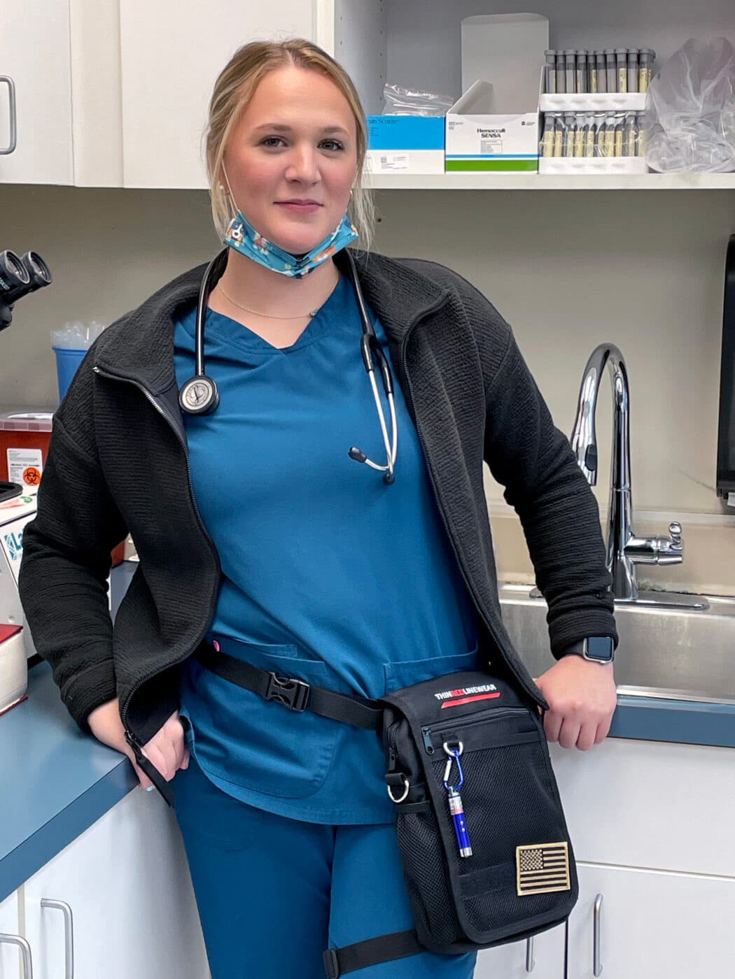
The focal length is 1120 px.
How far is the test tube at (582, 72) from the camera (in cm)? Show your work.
Endpoints: (581, 50), (582, 93)
True size ≈ 6.5 cm
Size in the image = √((582 - 581)² + (93 - 50)²) = 43 px
Distance = focal length · true size / size in the image = 1120 · 6.5 / 43 = 169.3 cm
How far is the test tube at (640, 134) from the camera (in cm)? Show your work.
Endpoints: (640, 112), (639, 156)
True size ≈ 6.5 cm
Size in the image = √((640 - 639)² + (156 - 112)²) = 44 px
Distance = focal length · true size / size in the image = 1120 · 6.5 / 44 = 165.5 cm
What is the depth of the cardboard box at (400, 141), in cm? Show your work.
Endpoints: (368, 145), (444, 145)
True size ≈ 11.3 cm
Size in the image = 444 - 368 = 76 px
Distance = focal length · true size / size in the image = 1120 · 11.3 / 76 = 166.5 cm
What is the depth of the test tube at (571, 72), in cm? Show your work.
Endpoints: (570, 50), (571, 94)
True size ≈ 6.7 cm
Size in the image = √((571 - 570)² + (94 - 50)²) = 44 px
Distance = focal length · true size / size in the image = 1120 · 6.7 / 44 = 170.5 cm
